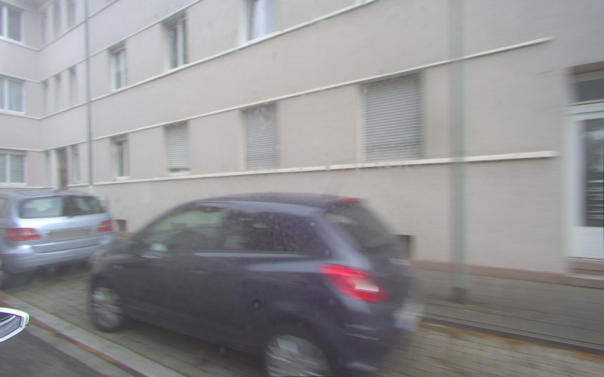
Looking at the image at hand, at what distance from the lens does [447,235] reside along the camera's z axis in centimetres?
518

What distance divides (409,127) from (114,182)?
32.7 feet

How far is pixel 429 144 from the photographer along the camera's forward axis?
5.31 m

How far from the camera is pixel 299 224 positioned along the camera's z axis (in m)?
2.29

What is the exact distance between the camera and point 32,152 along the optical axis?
13.9 meters

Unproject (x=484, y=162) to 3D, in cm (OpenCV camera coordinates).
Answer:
(289, -48, 490)

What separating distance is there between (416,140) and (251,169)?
3934 millimetres

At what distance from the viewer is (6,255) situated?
16.0 ft

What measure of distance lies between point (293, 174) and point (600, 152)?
510 cm

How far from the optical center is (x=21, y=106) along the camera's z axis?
45.2 ft

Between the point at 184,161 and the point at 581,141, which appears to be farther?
the point at 184,161

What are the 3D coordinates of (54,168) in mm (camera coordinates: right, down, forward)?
(-10860, -1091, 13514)

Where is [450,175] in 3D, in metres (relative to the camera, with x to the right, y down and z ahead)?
(2.47, -0.30, 5.16)

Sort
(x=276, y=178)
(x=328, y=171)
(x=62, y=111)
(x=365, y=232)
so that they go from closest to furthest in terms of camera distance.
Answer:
(x=365, y=232)
(x=328, y=171)
(x=276, y=178)
(x=62, y=111)

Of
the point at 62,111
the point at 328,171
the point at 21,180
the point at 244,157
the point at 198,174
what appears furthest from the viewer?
the point at 21,180

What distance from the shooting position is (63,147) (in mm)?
13228

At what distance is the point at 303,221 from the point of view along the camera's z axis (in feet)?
7.59

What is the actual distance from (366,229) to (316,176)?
3484mm

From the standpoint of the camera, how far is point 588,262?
450cm

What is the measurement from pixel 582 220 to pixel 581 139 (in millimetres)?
1160

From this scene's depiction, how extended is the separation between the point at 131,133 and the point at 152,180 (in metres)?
1.94

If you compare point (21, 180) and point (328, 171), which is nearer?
point (328, 171)

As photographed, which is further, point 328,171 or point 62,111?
point 62,111
